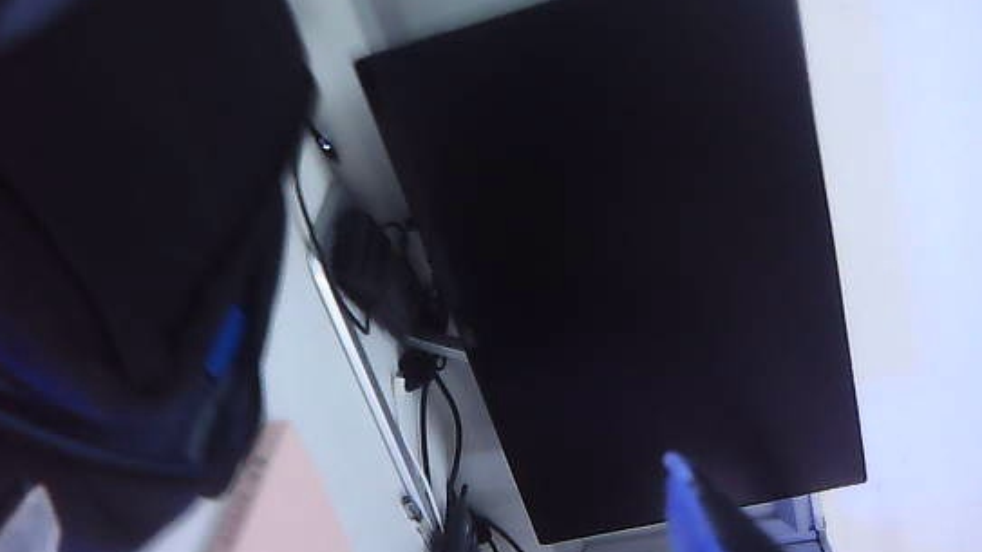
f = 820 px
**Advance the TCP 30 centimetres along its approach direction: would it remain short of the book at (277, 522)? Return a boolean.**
false

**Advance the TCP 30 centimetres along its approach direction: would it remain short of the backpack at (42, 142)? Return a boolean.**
false

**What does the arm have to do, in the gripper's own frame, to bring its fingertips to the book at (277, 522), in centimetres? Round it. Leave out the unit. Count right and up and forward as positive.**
(-8, -32, 24)

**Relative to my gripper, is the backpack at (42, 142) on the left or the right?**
left

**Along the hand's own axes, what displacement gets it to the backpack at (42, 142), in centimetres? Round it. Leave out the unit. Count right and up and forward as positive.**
(-12, -5, 18)

